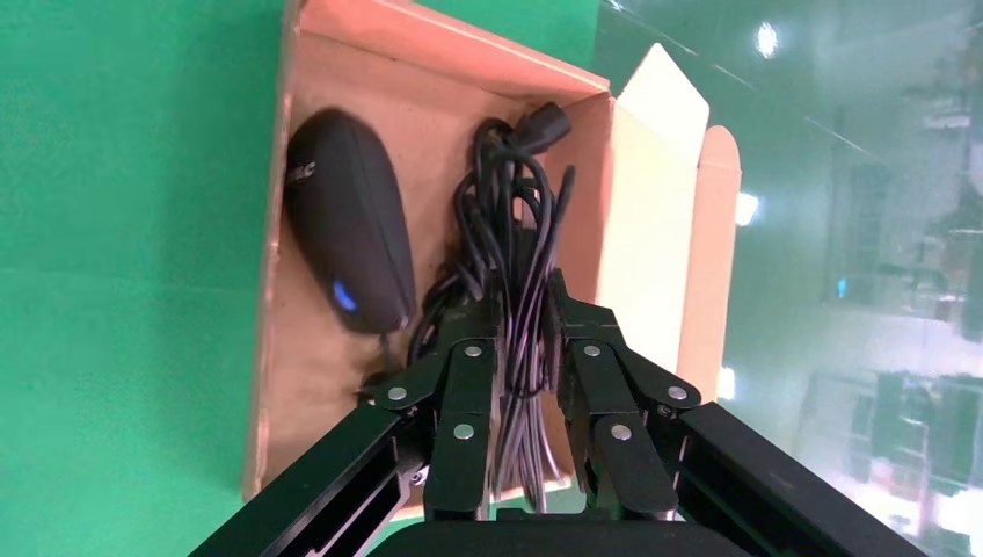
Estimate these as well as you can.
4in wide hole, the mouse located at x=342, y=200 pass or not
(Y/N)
Y
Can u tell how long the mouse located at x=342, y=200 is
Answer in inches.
4in
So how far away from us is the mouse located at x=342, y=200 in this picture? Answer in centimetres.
22cm
